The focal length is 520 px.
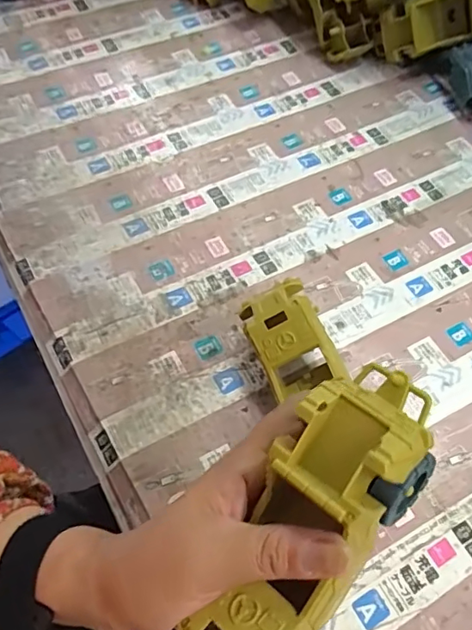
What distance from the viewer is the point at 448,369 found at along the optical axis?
406 millimetres

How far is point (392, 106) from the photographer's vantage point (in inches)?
24.13

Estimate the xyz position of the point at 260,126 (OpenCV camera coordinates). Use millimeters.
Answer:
(33, -199, 612)

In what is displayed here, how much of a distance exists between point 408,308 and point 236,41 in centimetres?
44.4

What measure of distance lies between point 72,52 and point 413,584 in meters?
0.697

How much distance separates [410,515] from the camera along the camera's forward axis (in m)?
0.339

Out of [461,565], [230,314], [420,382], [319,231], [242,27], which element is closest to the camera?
[461,565]

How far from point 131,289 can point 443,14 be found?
471 millimetres

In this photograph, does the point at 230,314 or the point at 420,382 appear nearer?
the point at 420,382

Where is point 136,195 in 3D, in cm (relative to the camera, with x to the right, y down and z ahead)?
(-9.2, -11.1, 56.1)

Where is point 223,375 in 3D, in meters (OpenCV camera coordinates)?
(-0.007, 0.051, 0.423)

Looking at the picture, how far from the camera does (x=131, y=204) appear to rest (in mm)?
553

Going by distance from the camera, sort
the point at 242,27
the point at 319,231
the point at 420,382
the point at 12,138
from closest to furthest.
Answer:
the point at 420,382 < the point at 319,231 < the point at 12,138 < the point at 242,27

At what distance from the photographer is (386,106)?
0.616 meters

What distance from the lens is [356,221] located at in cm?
51.4

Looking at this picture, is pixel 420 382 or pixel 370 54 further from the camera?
pixel 370 54

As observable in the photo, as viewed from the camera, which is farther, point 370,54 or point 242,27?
point 242,27

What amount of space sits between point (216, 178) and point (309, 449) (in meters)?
0.401

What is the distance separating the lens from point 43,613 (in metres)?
0.248

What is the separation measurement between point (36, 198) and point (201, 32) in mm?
324

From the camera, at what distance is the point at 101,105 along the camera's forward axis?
652 mm

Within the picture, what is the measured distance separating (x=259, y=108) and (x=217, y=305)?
11.02 inches

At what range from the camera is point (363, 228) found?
507 mm
